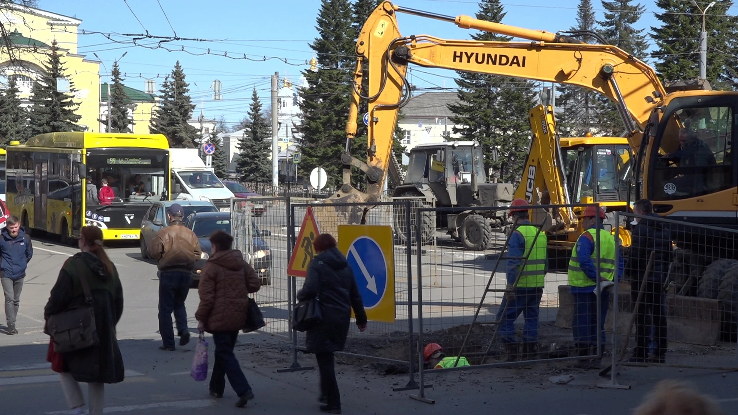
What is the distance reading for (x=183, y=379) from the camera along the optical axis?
8.48 meters

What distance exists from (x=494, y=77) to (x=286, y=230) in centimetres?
4247

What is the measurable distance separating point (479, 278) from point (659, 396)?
7.09 meters

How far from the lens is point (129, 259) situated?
72.6ft

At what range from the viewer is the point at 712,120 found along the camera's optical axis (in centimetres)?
1130

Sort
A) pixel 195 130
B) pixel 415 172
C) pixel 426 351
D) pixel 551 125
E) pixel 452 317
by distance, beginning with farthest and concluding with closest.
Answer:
pixel 195 130, pixel 415 172, pixel 551 125, pixel 452 317, pixel 426 351

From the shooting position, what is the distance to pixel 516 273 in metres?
8.72

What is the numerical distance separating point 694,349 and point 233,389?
5.76 m

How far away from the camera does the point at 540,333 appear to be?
10.5m

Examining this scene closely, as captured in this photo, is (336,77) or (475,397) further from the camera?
(336,77)

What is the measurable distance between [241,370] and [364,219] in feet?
9.16

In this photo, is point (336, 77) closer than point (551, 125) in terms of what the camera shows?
No

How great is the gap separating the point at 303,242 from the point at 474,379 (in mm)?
2379

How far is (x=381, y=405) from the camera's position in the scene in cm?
729

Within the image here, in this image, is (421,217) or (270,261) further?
(270,261)

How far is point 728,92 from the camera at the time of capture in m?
11.2

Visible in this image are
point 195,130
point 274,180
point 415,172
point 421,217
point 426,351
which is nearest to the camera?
point 421,217

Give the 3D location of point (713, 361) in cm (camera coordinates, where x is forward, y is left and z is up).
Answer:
(905, -396, -177)

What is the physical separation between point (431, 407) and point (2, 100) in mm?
53031

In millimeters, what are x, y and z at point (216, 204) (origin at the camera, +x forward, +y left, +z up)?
(27266, 5266, 100)

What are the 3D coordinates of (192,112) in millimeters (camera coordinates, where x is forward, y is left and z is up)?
(70000, 15708, 8495)

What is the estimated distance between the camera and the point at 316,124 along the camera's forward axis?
58.4 meters

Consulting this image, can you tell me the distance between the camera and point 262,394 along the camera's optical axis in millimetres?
7758
